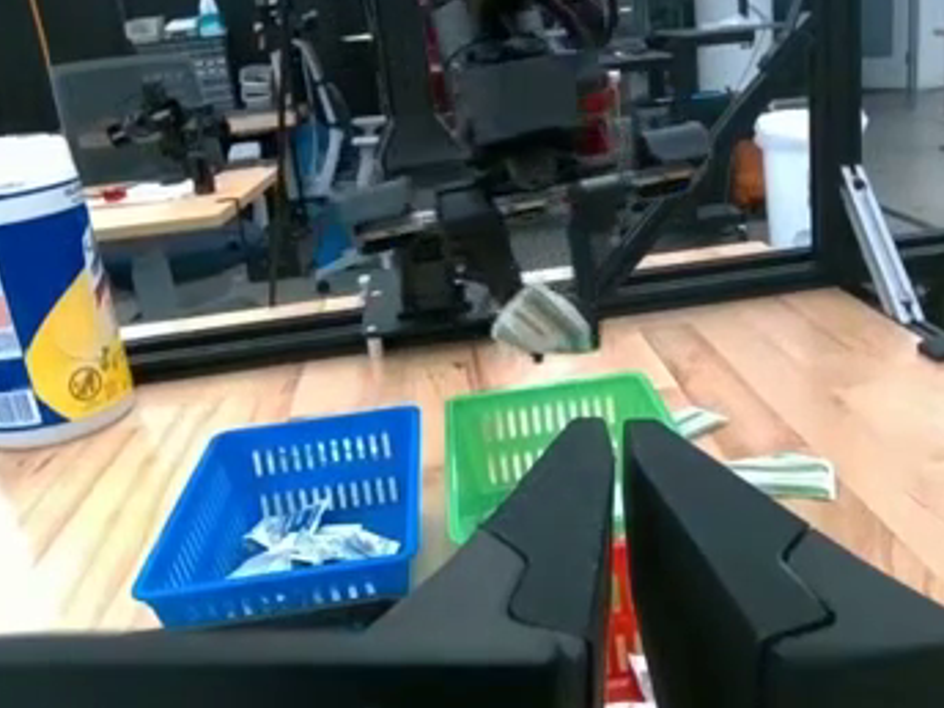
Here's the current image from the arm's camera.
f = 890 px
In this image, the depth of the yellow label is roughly 60 centimeters.
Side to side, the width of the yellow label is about 6 centimeters.
